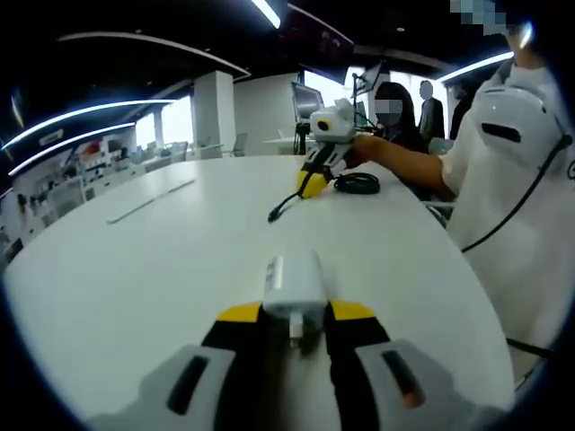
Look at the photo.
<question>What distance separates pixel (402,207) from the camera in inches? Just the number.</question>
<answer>10.7</answer>
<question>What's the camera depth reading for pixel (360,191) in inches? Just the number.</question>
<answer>12.9</answer>
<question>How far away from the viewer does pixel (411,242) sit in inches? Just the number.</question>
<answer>7.3</answer>
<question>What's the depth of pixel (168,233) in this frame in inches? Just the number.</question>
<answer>8.9</answer>
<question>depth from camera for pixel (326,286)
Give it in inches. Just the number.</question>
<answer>5.5</answer>
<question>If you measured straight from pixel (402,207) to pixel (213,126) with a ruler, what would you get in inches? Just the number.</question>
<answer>173.3</answer>
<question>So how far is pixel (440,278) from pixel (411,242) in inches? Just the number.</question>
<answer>2.5</answer>
